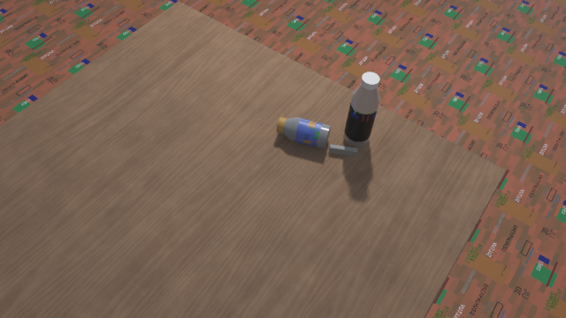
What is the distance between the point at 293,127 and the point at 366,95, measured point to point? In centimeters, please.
About 14.9 centimeters.
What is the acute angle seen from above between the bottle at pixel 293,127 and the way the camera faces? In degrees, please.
About 77 deg.
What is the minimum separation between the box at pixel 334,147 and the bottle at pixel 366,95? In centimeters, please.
About 1.4 centimeters.
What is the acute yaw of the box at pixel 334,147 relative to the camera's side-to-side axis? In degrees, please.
About 9 deg.
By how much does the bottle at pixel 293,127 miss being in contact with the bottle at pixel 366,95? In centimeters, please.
About 2.8 centimeters.
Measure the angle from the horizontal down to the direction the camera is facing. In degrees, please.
About 53 deg.
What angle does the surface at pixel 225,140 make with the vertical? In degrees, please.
About 90 deg.
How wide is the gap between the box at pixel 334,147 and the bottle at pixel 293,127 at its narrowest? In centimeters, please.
About 0.7 centimeters.
